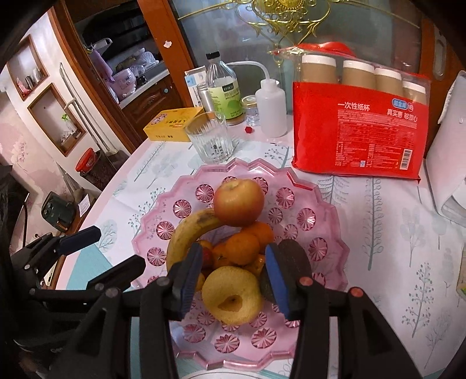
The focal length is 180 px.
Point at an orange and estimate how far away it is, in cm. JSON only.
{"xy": [243, 246], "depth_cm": 19.5}
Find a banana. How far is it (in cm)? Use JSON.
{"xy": [203, 221], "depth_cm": 24.6}
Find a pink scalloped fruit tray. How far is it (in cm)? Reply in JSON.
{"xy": [296, 212], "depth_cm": 22.9}
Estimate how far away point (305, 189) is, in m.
0.218
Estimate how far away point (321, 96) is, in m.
0.197
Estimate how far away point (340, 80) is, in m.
0.182
